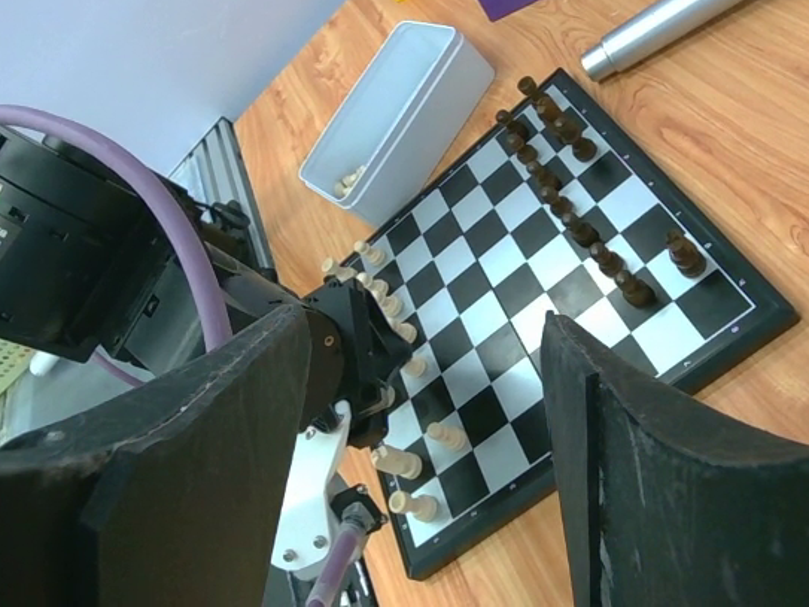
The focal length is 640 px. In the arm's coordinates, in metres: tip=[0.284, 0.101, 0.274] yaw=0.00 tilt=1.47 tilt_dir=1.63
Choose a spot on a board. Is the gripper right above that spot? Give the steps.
Board: at (487, 267)
Where the gripper would land: (717, 507)
Error right in the image: about -0.124 m
Error up in the image: about 0.180 m
Image right, in the arm's axes = (cos(yaw), sin(yaw)) = (cos(0.00), sin(0.00)) = (1.000, 0.000)
Image up, in the arm's axes = (-sin(yaw), cos(yaw)) = (0.000, 1.000)
Move = error right * image right + error up * image up = -0.124 * (1.000, 0.000) + 0.180 * (0.000, 1.000) = (-0.124, 0.180) m
Goal = tip + move = (0.284, 0.101) + (-0.124, 0.180) = (0.160, 0.281) m
Length of the move = sqrt((-0.124)^2 + 0.180^2) = 0.219 m
Lined up (within 0.02 m)? 0.219 >= 0.02, so no
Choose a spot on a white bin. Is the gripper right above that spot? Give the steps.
White bin: at (443, 73)
Where the gripper would land: (717, 507)
Error right in the image: about -0.140 m
Error up in the image: about 0.365 m
Image right, in the arm's axes = (cos(yaw), sin(yaw)) = (cos(0.00), sin(0.00)) = (1.000, 0.000)
Image up, in the arm's axes = (-sin(yaw), cos(yaw)) = (0.000, 1.000)
Move = error right * image right + error up * image up = -0.140 * (1.000, 0.000) + 0.365 * (0.000, 1.000) = (-0.140, 0.365) m
Goal = tip + move = (0.284, 0.101) + (-0.140, 0.365) = (0.144, 0.466) m
Length of the move = sqrt((-0.140)^2 + 0.365^2) = 0.391 m
Lined up (within 0.02 m)? 0.391 >= 0.02, so no
